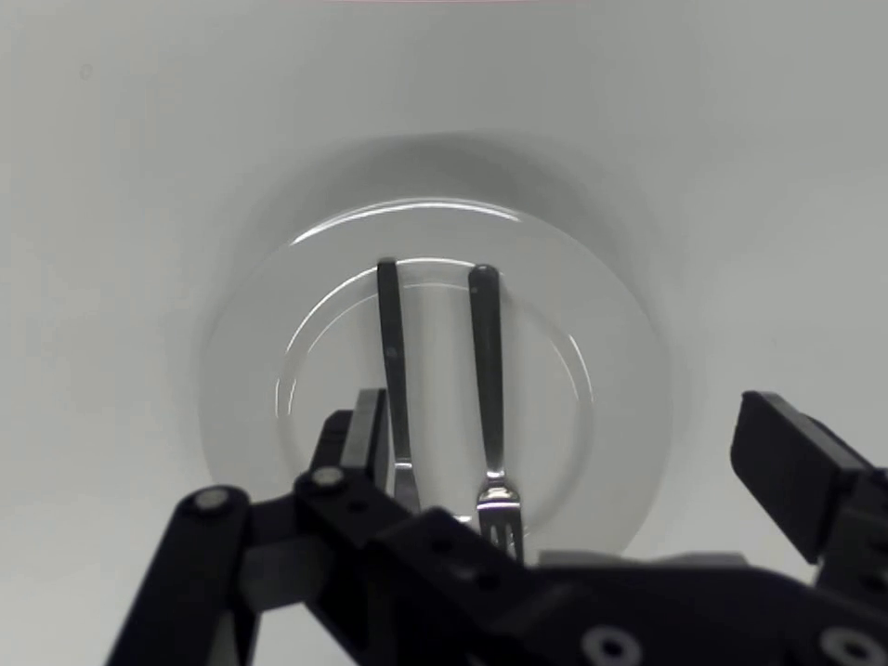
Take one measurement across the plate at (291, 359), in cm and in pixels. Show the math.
Actual size ≈ 24.6 cm
Opposite edges: (219, 319), (668, 413)
Size in the image = sqrt((668 - 219)^2 + (413 - 319)^2) = 459 px
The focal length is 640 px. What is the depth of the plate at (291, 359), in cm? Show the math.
Depth = focal length * actual size / size in the image = 640 * 24.6 / 459 = 34.3 cm
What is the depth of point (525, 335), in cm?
34.6
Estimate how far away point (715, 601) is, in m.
0.08
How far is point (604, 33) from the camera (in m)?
0.31
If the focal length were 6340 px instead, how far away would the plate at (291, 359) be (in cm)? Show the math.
Depth = focal length * actual size / size in the image = 6340 * 24.6 / 459 = 339.8 cm
